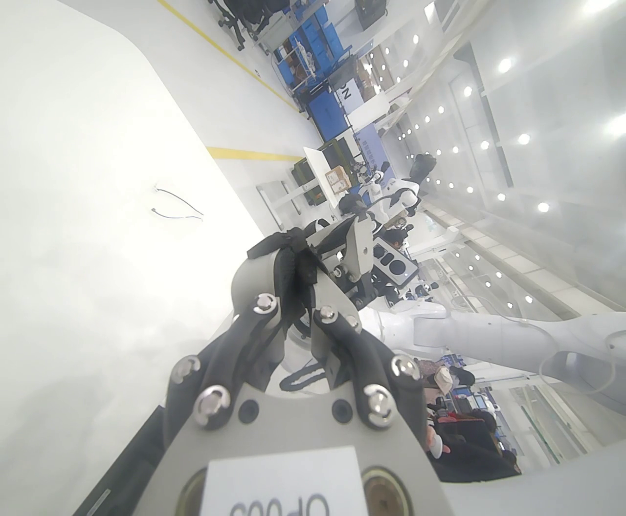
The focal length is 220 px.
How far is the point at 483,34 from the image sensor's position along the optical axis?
13.823ft

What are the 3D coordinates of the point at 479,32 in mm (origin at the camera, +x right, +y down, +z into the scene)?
(3490, -4390, 4269)

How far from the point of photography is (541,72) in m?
3.65

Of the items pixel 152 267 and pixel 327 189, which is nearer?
pixel 152 267

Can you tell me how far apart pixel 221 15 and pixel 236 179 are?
299.0 cm

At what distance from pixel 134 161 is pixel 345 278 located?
418 mm

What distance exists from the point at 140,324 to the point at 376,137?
660.9cm

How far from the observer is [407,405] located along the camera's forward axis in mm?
63

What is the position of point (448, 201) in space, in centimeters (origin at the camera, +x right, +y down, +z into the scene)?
(423.0, -158.2, 624.2)

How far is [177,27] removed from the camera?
2.05 m

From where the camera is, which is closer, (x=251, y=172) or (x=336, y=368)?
(x=336, y=368)

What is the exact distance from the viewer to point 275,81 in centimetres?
434.8

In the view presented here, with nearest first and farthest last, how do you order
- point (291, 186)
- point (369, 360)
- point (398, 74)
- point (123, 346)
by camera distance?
point (369, 360)
point (123, 346)
point (291, 186)
point (398, 74)

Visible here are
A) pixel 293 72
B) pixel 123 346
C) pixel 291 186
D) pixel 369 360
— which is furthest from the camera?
pixel 293 72

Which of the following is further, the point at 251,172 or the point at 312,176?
the point at 312,176

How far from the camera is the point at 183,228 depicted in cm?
40.7

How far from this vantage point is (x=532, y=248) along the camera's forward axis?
15.938 feet

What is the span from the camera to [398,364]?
0.07 meters

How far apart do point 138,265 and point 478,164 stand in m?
7.17

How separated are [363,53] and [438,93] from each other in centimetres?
229.2

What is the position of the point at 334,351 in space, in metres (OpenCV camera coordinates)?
(0.013, 0.037, 0.084)

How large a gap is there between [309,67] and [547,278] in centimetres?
656.2

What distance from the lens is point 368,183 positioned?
2.16m
